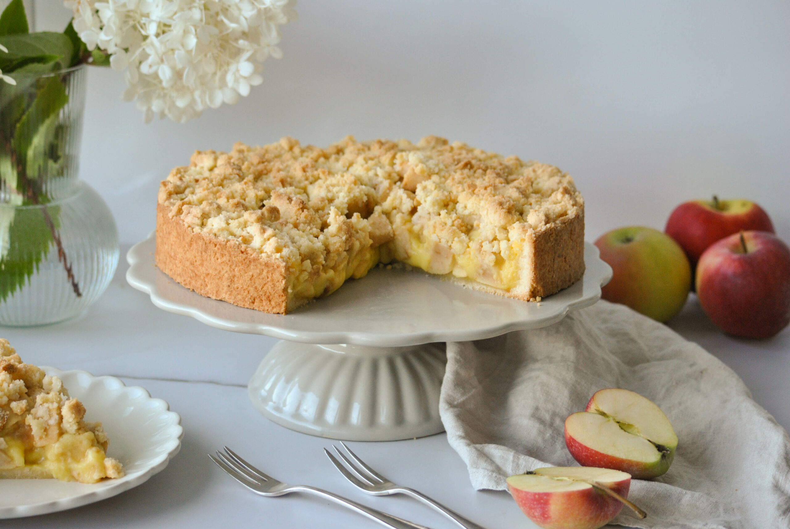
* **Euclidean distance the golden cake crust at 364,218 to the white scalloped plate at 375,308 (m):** 0.103
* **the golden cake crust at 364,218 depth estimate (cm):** 78.4
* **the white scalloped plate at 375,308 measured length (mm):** 278
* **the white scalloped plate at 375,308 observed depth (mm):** 698
